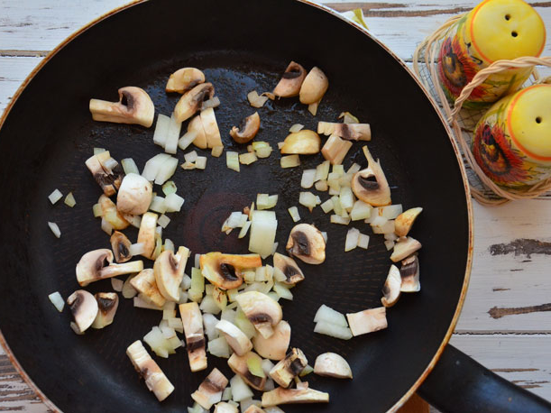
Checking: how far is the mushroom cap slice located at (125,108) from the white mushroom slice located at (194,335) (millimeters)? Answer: About 126 mm
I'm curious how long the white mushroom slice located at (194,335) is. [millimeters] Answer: About 36 mm
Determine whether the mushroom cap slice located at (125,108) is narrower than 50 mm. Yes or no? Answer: Yes
